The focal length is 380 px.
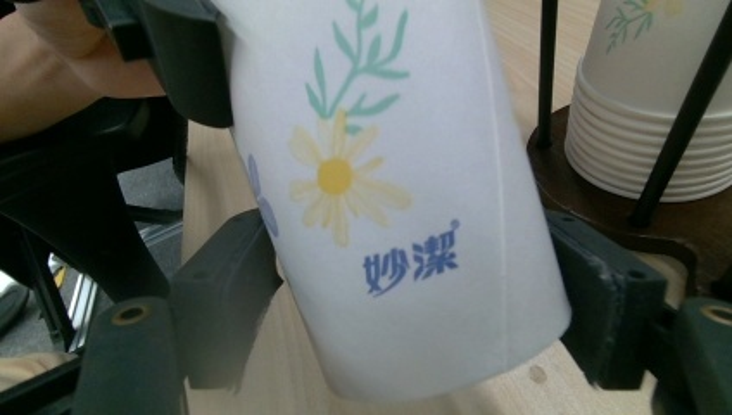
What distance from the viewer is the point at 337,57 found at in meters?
0.059

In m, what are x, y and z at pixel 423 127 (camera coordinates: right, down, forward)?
(0.009, -0.013, 0.060)

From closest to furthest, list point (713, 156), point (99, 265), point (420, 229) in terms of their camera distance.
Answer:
point (420, 229)
point (713, 156)
point (99, 265)

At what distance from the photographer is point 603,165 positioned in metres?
0.170

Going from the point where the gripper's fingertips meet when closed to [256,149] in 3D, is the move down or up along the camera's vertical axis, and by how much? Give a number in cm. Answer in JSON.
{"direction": "up", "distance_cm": 1.7}

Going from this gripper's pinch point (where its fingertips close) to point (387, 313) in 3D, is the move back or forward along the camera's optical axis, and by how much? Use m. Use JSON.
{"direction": "back", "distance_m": 0.044}

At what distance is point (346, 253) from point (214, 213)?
219 millimetres

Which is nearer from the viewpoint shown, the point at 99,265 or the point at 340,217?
the point at 340,217

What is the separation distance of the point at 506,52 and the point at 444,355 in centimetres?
29.8

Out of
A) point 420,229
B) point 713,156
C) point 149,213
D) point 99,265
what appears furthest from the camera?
point 149,213

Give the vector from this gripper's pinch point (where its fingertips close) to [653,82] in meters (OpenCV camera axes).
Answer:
(0.095, -0.052, 0.022)

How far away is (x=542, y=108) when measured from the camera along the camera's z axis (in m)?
0.193

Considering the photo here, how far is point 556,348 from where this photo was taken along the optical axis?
14.8 centimetres

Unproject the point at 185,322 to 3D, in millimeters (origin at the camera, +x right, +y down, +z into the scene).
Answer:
(-31, 20, 64)

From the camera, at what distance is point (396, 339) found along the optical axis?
0.069 metres

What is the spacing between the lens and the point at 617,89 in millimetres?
146

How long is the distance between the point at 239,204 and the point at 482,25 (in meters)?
0.226

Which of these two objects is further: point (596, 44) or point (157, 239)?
point (157, 239)

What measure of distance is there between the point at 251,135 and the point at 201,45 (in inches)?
0.65

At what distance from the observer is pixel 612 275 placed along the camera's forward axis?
6.5 centimetres

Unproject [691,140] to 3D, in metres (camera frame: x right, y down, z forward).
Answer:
(0.124, -0.025, 0.141)

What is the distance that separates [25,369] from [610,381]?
14.11 inches

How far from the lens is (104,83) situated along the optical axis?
0.183 metres

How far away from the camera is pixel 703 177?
0.154 m

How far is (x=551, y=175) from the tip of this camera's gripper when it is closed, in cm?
12.1

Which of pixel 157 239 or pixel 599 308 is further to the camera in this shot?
pixel 157 239

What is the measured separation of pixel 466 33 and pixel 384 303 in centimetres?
4.8
